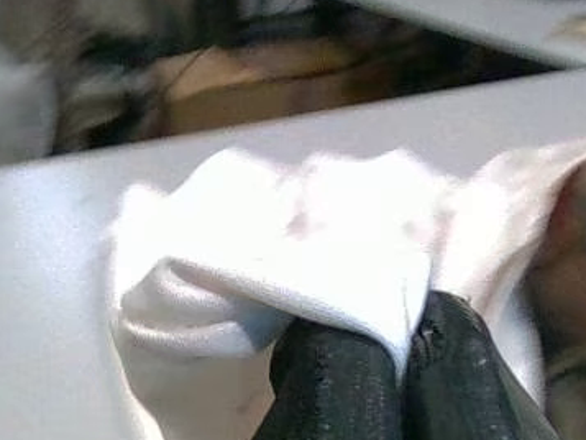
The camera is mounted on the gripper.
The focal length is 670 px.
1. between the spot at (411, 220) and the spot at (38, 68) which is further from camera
The spot at (38, 68)
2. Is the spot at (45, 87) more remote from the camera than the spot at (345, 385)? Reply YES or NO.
YES
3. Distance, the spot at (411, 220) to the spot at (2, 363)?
Roughly 9.6 in
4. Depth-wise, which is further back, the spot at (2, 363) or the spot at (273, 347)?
The spot at (2, 363)
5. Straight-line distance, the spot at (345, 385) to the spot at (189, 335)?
Roughly 1.2 in
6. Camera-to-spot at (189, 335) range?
Roughly 3.5 in
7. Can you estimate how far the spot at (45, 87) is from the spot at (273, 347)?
Roughly 46.8 in
